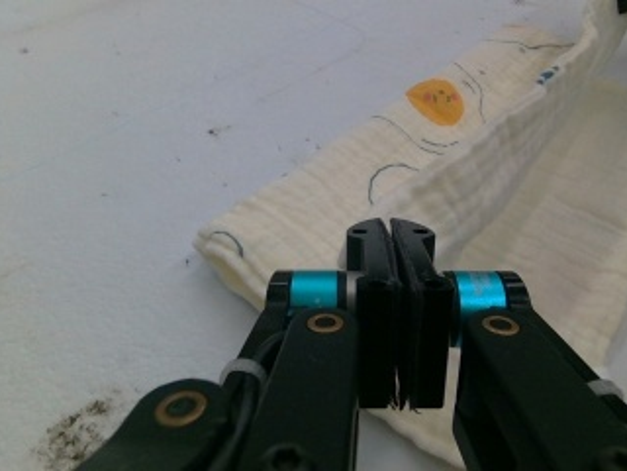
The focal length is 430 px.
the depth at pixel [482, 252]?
188 millimeters
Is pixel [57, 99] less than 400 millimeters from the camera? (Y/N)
Y
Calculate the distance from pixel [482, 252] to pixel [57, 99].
250 millimeters
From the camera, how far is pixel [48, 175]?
213 millimeters
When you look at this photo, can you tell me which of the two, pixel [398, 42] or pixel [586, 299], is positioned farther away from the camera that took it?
pixel [398, 42]
